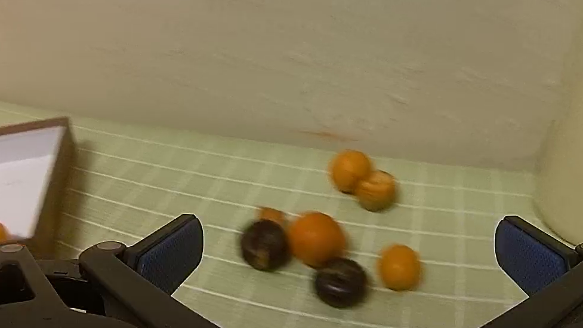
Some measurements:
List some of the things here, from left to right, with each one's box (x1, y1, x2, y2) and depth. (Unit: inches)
- dark purple fruit: [240, 219, 291, 271], 12.2 in
- orange fruit: [288, 211, 347, 268], 12.1 in
- dark purple fruit: [313, 258, 368, 308], 11.1 in
- orange fruit: [329, 150, 371, 194], 15.4 in
- orange fruit: [354, 170, 396, 211], 14.8 in
- orange fruit: [378, 244, 421, 291], 11.5 in

